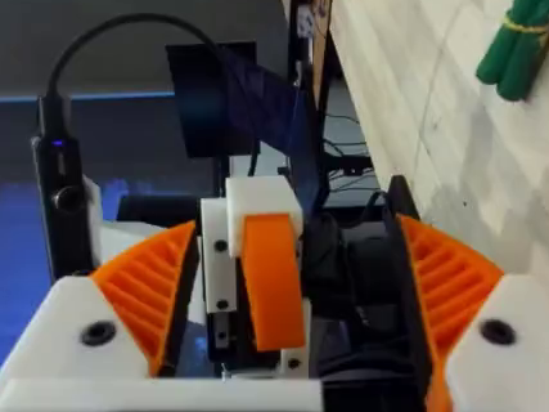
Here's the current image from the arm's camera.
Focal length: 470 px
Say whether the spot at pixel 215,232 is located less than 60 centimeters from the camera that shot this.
Yes
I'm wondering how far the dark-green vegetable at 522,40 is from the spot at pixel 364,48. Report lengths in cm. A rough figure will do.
39
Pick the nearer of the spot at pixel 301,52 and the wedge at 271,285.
wedge at 271,285
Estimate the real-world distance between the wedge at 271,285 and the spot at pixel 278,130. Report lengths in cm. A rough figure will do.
98
